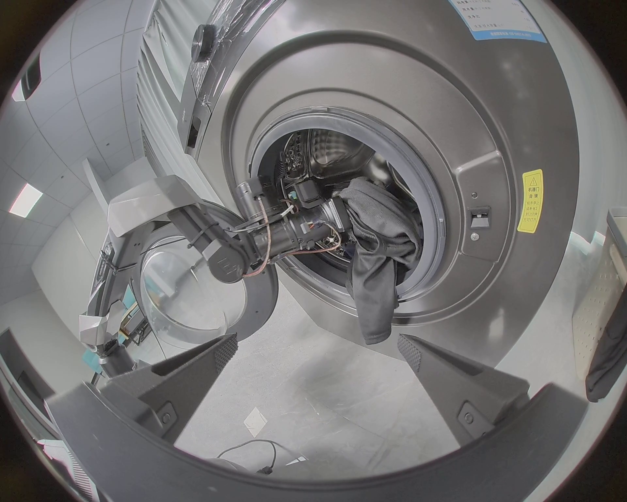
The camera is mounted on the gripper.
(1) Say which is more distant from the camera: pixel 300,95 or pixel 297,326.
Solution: pixel 297,326
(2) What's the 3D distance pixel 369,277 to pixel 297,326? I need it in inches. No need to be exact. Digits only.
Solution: 21
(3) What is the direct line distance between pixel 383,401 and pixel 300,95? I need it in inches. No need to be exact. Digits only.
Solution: 24
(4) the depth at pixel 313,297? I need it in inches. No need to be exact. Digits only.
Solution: 18
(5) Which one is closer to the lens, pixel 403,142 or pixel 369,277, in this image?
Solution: pixel 403,142
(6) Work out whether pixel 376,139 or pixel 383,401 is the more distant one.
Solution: pixel 383,401
